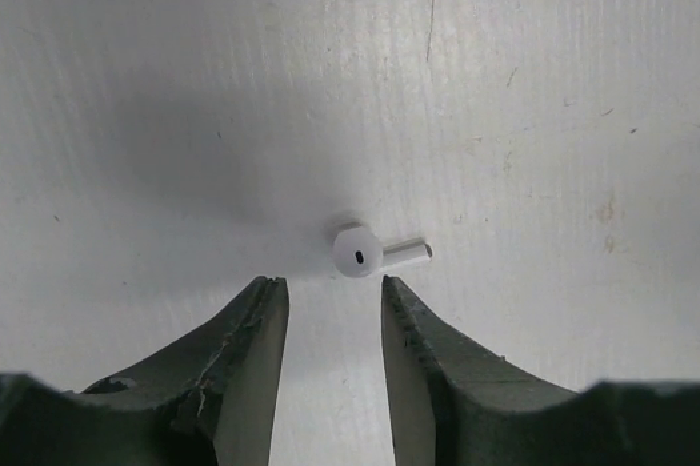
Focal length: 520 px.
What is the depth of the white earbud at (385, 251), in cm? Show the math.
Physical size: about 3.2 cm
Endpoints: (334, 251), (431, 251)
Apparent size = 431 - 334 = 97 px
Depth = focal length * physical size / apparent size = 520 * 3.2 / 97 = 17.2 cm
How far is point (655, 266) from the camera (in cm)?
18.8
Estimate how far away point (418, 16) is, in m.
0.148
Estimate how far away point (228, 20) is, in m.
0.142
